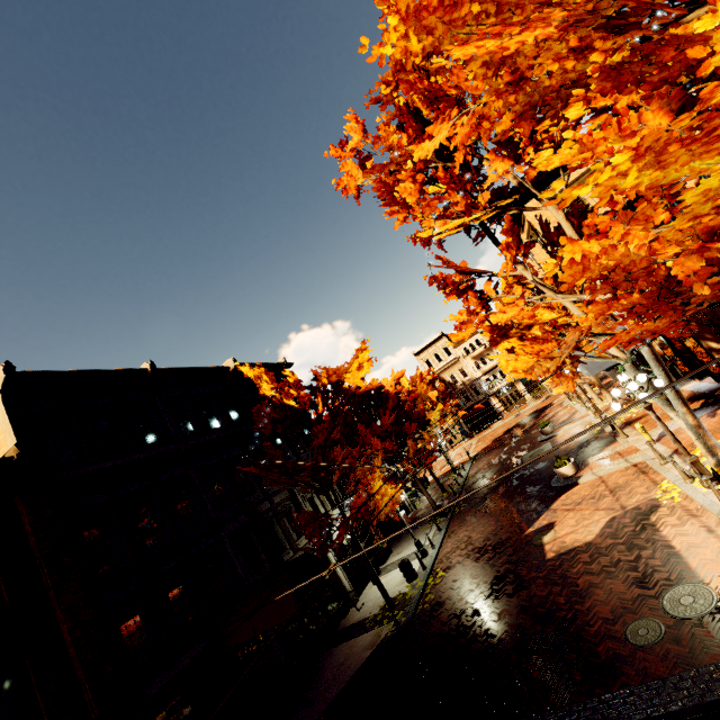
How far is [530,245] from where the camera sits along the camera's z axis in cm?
1145

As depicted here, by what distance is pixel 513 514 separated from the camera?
54.8 ft

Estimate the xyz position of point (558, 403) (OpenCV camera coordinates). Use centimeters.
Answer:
(1925, 420, 3491)

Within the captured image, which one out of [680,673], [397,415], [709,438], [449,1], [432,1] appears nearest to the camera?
[432,1]

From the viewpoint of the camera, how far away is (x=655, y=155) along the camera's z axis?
6.39 feet

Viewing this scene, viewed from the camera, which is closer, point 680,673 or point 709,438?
point 680,673

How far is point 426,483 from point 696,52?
118 feet

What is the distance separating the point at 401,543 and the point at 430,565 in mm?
6418

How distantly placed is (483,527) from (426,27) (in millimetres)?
18928

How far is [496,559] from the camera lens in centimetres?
1373

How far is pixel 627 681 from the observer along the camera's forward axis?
259 inches

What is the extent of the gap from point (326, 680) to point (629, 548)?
1096 centimetres

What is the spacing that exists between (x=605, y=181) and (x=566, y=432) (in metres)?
25.8

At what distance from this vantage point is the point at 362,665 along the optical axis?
12.2 m

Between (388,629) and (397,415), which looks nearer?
(388,629)

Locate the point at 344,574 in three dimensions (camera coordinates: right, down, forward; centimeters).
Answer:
(-77, 1092, 1834)

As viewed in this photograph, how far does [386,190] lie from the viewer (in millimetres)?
12617

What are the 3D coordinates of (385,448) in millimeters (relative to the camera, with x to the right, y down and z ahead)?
(1570, 5477, 22328)

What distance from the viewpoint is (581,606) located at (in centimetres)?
894

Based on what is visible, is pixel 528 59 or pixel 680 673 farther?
pixel 680 673

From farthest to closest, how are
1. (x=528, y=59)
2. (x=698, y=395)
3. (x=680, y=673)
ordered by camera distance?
(x=698, y=395), (x=680, y=673), (x=528, y=59)

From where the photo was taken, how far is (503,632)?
9.77 meters

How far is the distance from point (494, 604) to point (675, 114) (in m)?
12.7
